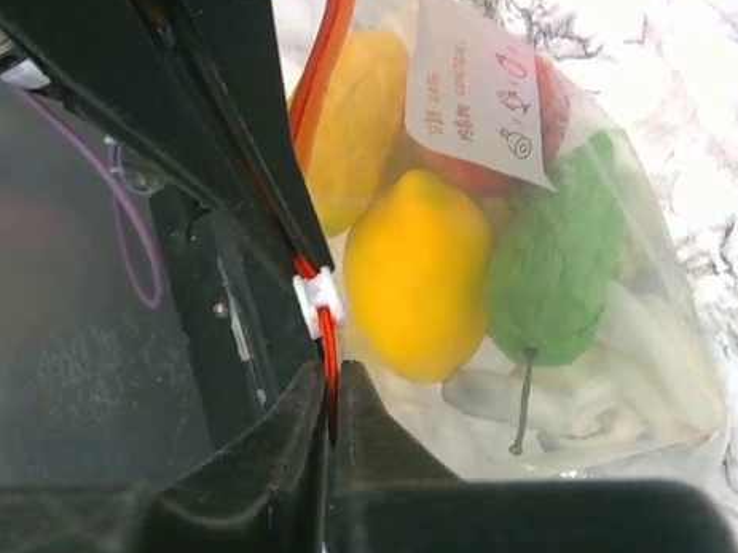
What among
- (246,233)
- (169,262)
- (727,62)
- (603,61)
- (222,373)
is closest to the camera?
(246,233)

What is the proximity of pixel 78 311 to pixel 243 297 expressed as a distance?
21.8 cm

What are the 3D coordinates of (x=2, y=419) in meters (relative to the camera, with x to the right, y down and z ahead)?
(-0.401, 0.157, 0.669)

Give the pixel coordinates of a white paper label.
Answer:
(483, 86)

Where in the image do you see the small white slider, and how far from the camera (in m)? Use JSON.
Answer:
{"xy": [316, 295], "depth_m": 0.153}

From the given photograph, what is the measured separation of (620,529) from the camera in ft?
0.105

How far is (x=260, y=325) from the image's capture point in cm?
49.2

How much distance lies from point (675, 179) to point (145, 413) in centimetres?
45.5

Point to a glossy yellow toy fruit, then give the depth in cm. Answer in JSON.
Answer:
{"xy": [420, 279], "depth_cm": 22.8}

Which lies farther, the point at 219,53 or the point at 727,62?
the point at 727,62

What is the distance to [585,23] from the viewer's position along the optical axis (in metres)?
0.384

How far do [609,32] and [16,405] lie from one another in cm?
65.8

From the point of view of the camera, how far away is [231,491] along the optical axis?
7.3cm

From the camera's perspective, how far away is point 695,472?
0.324 m

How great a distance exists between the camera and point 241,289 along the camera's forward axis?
50.5 cm

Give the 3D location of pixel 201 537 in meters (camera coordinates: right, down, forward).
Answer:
(-0.011, 0.017, 0.040)

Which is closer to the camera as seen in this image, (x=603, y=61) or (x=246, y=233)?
(x=246, y=233)

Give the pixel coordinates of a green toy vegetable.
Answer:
(555, 263)

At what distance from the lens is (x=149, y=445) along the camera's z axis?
1.785 ft

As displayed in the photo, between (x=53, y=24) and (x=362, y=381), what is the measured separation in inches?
3.20

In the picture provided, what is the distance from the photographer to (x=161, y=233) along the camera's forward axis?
56.0 cm
